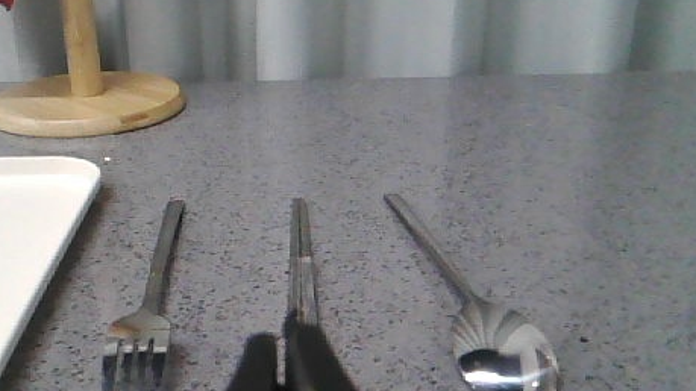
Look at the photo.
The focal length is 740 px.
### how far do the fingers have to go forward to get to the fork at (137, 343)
Depth-wise, along the approach, the fork at (137, 343) lies in front of the fingers by 13 cm.

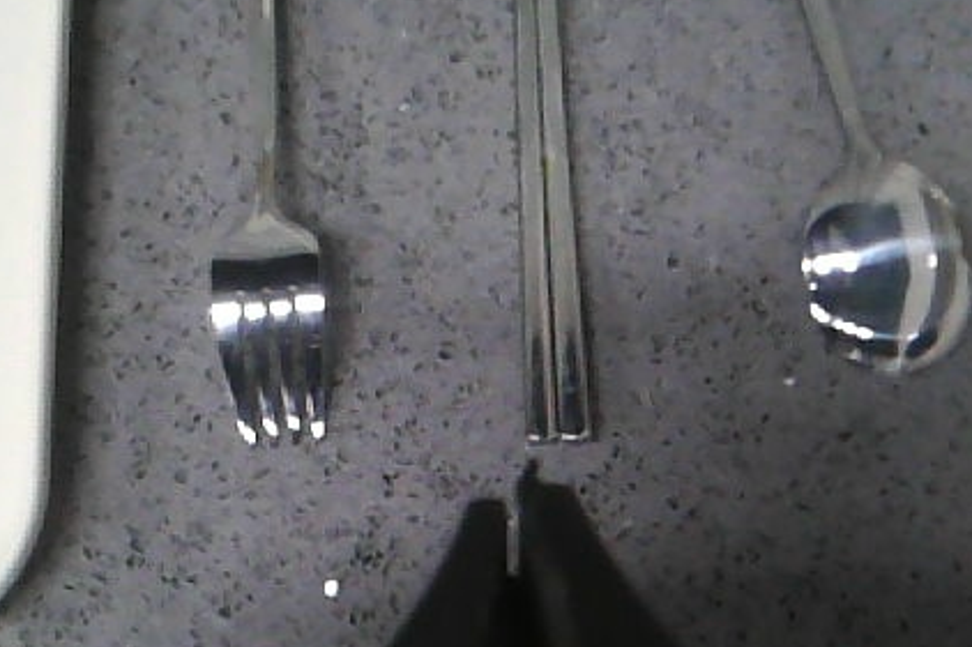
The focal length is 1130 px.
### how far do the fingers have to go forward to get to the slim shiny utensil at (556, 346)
Depth-wise, along the approach, the slim shiny utensil at (556, 346) lies in front of the fingers by 13 cm.

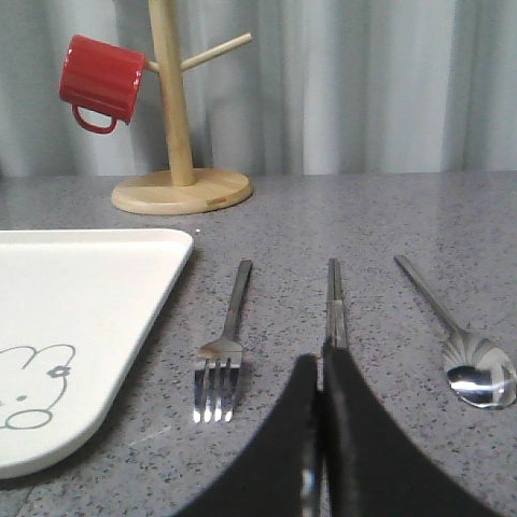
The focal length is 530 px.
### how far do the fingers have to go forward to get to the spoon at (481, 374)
Depth-wise, along the approach, the spoon at (481, 374) lies in front of the fingers by 13 cm.

